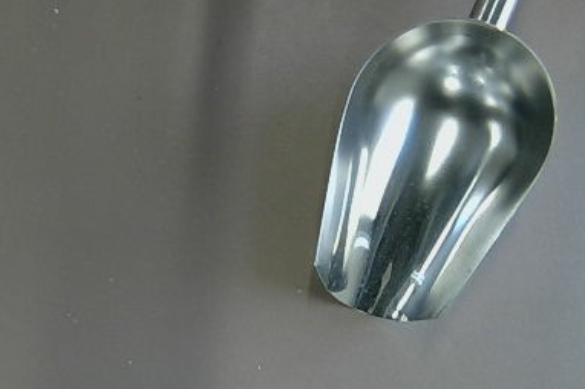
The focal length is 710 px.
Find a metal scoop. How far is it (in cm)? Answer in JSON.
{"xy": [438, 167], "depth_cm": 35.2}
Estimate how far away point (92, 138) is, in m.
0.38
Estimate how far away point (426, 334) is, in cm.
36.8
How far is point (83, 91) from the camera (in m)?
0.38
